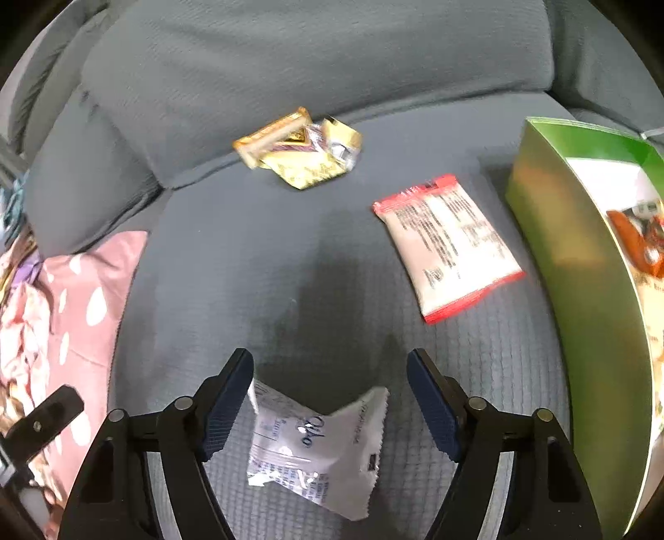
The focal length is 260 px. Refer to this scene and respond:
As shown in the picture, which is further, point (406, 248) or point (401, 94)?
point (401, 94)

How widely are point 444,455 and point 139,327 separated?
0.317m

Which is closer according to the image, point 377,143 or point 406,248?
point 406,248

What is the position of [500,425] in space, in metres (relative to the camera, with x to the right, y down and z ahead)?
(0.052, 0.044, 0.056)

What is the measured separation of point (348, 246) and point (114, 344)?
13.10 inches

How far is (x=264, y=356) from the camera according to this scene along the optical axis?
167 mm

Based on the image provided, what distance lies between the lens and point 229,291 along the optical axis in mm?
204

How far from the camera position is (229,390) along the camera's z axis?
8.4 centimetres

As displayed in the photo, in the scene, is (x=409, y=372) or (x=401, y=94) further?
(x=401, y=94)

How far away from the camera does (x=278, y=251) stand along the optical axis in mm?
204

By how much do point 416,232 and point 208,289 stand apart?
0.591 ft

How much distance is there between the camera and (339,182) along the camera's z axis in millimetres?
217

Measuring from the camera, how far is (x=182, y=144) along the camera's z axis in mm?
278

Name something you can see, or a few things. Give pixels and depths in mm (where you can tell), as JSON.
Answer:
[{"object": "green box", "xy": [581, 249]}, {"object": "white snack packet", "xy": [316, 453]}, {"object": "red-edged packet", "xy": [448, 245], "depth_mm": 140}]

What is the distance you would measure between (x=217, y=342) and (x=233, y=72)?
27.8 centimetres

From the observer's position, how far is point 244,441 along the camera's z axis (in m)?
0.143

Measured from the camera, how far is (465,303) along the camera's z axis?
0.418 feet

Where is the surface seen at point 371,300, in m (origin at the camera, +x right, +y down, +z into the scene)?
(0.026, 0.011, 0.159)
